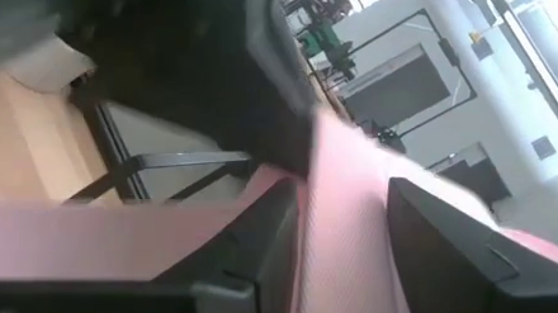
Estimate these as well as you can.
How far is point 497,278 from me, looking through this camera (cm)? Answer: 6
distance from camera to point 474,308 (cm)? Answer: 7
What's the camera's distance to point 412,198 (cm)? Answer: 9
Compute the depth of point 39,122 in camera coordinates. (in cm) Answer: 47
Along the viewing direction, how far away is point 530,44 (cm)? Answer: 356
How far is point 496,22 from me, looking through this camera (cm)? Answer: 371
